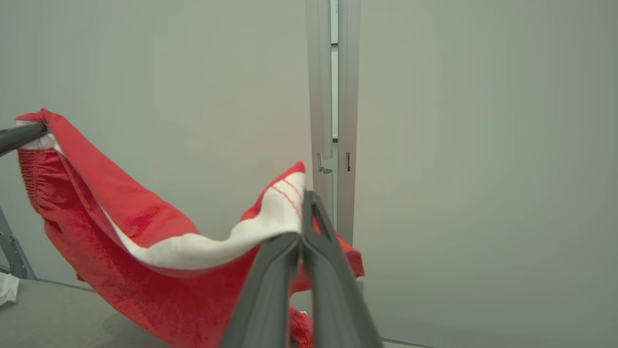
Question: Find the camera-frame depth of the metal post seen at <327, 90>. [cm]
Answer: 45.9 cm

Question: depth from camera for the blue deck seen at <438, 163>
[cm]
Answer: Not in this picture

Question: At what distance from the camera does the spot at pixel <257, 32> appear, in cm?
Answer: 44.5 cm

